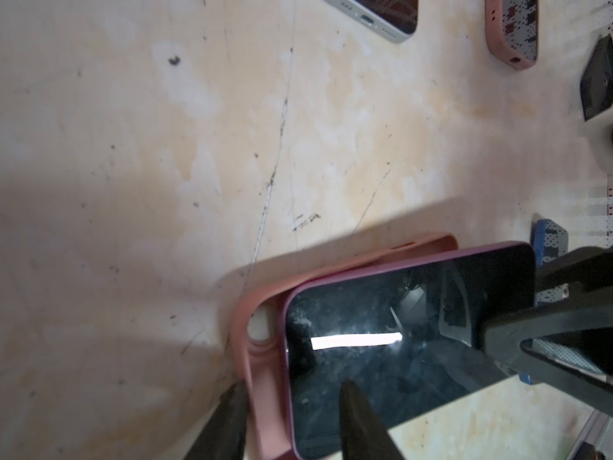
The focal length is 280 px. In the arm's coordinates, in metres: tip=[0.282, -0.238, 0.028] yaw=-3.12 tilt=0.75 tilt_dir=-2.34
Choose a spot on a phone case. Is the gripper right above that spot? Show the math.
Phone case: at (266, 423)
Where the gripper would land: (268, 383)
Offset right in the image ~ 0.000 m
Offset up in the image ~ -0.015 m
Image right, in the arm's axes = (cos(yaw), sin(yaw)) = (cos(-3.12), sin(-3.12)) = (-1.000, -0.022)
Image up, in the arm's axes = (-sin(yaw), cos(yaw)) = (0.022, -1.000)
Move = offset right * image right + offset up * image up = 0.000 * (-1.000, -0.022) + (-0.015) * (0.022, -1.000) = (0.000, 0.015) m
New position = tip + move = (0.282, -0.238) + (0.000, 0.015) = (0.282, -0.223) m
Distance to move = sqrt(0.000**2 + 0.015**2) = 0.015 m
Lined up (within 0.02 m)? 0.015 < 0.02, so yes
